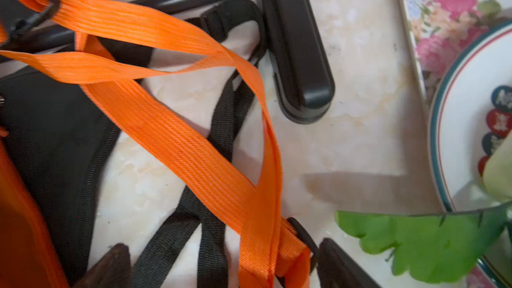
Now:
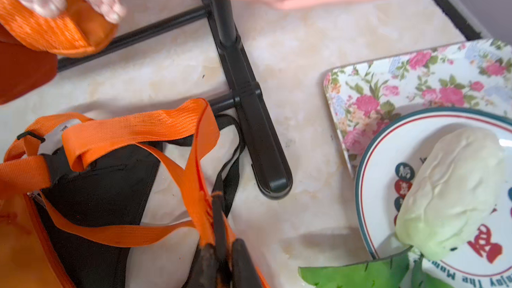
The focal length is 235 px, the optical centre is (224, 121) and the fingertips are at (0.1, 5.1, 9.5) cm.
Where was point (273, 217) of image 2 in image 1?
[297, 145]
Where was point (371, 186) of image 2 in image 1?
[453, 115]
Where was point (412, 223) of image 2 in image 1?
out of view
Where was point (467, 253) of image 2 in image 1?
out of view
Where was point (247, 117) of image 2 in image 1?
[276, 0]
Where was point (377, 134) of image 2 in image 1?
[475, 39]
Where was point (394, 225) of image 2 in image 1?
[479, 170]
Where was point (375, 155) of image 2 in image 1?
[468, 70]
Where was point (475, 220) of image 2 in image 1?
out of view
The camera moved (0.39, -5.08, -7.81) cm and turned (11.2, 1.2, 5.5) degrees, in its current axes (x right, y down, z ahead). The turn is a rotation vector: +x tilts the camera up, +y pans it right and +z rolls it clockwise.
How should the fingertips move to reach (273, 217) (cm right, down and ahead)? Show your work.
Same point in image 1: (297, 145)
Lens distortion: small, but non-square pixels can throw off triangulation
Depth by eye: about 26.5 cm
Right of the camera: about 5.6 cm
Down from the camera: about 10.1 cm
From the fingertips = (right, down, depth) - fingertips = (5.6, 10.1, 26.5) - (0.1, 5.1, 9.5) = (5.5, 5.0, 17.0) cm
Between the fingers? no
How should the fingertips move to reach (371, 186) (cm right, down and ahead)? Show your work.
Same point in image 1: (453, 115)
Lens distortion: small
With the camera's turn undone = (453, 115) rotated by (-11.2, -1.2, -5.5) degrees = (445, 139)
Disparity in x = 445 - 371 = 74 px
Pixels from centre = 445 - 224 = 221 px
Depth = (focal length * move right - pixels from centre * move ahead) / disparity = (235 * 0.39 - 221 * (-7.81)) / 74 = (91.65 - (-1726.01)) / 74 = 1817.66 / 74 = 24.6 cm
Right of the camera: about 15.5 cm
Down from the camera: about 6.4 cm
From the fingertips = (right, down, depth) - fingertips = (15.5, 6.4, 24.6) - (0.1, 5.1, 9.5) = (15.4, 1.3, 15.1) cm
Between the fingers? no
